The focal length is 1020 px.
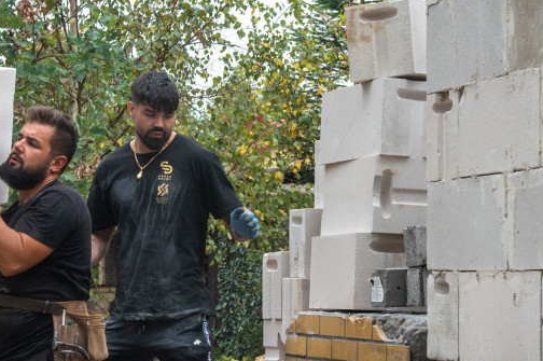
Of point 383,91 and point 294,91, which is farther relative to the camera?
point 294,91

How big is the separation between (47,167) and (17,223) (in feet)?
0.98

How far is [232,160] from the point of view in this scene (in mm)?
9773

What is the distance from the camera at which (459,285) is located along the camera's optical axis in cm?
367

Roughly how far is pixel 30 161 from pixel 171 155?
1.20 metres

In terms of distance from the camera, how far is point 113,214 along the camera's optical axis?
4900mm

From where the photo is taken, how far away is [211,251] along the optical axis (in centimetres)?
1237

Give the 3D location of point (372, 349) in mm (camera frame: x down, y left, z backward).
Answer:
(674, -398, -4118)

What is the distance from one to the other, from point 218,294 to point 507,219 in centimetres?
1054

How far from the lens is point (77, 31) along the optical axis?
24.7 ft

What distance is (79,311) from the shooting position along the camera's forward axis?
3.73 meters

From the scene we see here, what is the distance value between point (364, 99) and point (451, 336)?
1224mm

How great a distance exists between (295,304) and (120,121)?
11.0 feet

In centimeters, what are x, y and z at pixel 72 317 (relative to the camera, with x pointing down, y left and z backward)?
(50, 73, -370)

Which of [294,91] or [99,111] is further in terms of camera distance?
[294,91]

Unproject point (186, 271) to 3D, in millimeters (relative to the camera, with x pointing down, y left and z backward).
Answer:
(422, 394, -4732)

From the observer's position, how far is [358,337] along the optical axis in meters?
4.21

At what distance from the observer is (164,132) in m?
4.85

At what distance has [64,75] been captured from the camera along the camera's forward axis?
692 cm

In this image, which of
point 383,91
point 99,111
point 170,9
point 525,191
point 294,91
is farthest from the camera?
point 294,91

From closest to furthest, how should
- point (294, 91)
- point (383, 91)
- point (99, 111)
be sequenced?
point (383, 91) < point (99, 111) < point (294, 91)

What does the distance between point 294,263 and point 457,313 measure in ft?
8.17

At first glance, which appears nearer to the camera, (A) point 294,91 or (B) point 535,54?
(B) point 535,54
